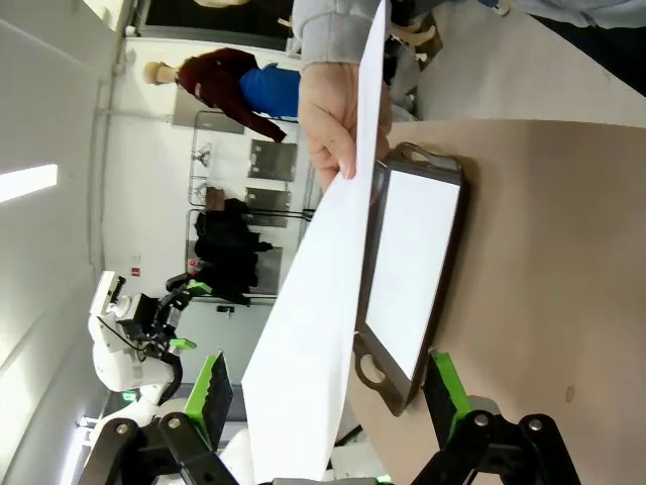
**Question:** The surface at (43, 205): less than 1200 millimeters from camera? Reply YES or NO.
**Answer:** NO

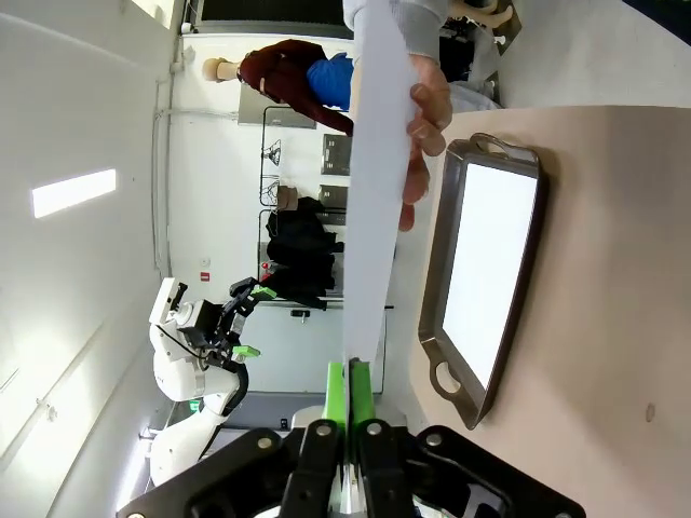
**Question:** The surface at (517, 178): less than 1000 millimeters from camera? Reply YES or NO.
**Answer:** YES

